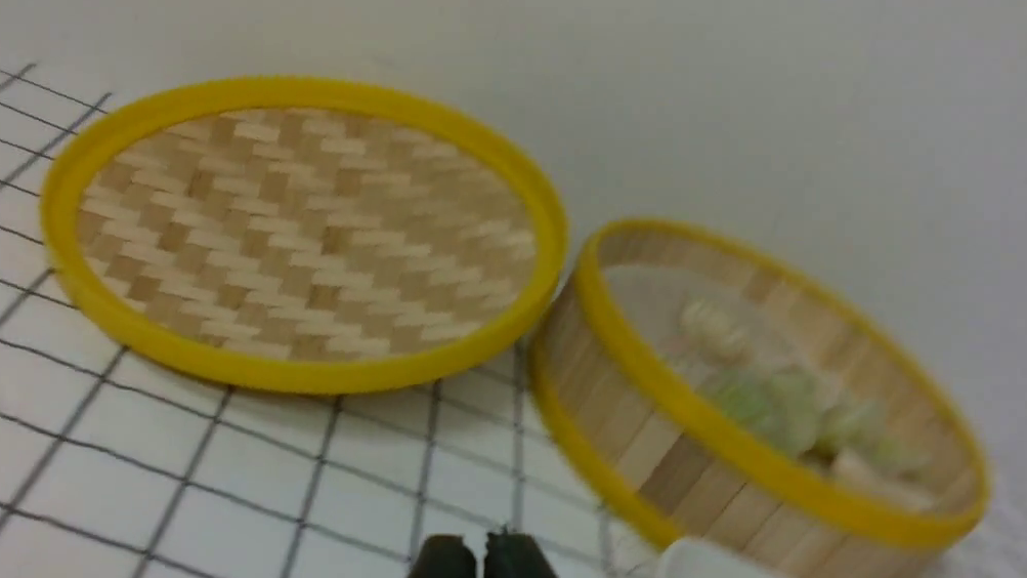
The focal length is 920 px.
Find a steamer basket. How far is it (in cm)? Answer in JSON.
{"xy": [307, 233], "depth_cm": 49.8}
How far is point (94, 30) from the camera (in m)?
0.57
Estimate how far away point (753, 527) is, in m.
0.43
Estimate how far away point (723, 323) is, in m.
0.57
